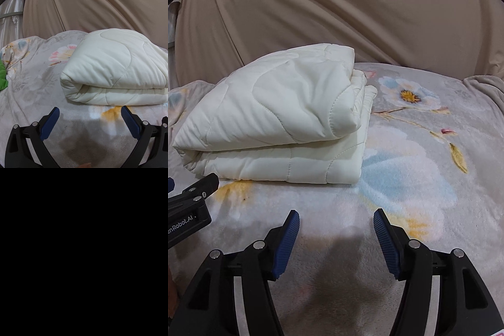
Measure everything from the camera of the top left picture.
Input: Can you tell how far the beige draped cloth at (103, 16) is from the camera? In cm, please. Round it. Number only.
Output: 36
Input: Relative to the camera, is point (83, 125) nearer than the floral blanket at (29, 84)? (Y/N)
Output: Y
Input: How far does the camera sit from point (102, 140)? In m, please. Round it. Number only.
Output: 0.10
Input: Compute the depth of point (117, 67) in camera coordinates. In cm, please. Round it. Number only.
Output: 9
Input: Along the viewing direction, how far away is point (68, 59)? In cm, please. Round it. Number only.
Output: 12
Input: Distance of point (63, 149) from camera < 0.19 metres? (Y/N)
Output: Y
